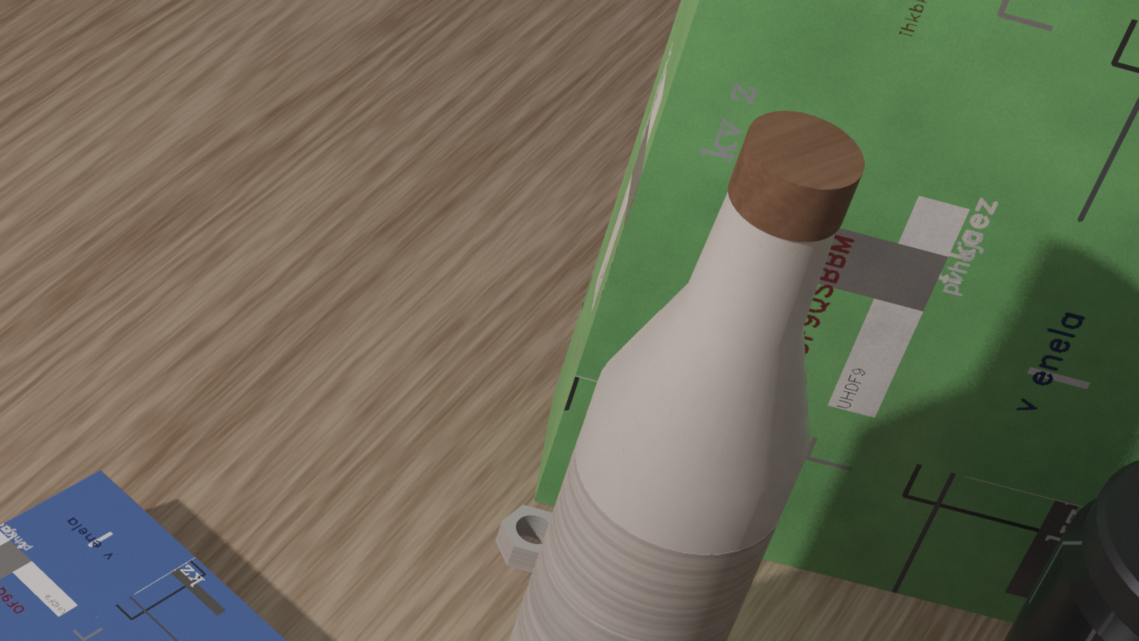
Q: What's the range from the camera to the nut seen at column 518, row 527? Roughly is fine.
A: Its depth is about 766 mm.
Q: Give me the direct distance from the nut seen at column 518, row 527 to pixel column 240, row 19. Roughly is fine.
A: I get 285 mm.
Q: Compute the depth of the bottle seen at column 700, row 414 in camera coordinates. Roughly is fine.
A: The depth is 598 mm.
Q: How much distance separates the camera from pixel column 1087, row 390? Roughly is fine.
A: Around 722 mm.
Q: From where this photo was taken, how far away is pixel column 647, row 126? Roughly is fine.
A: The camera is 715 mm from pixel column 647, row 126.
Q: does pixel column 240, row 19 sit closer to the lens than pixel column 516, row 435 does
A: No
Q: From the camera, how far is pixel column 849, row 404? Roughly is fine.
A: The camera is 738 mm from pixel column 849, row 404.
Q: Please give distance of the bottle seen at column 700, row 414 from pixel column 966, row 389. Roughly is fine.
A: My estimate is 158 mm.
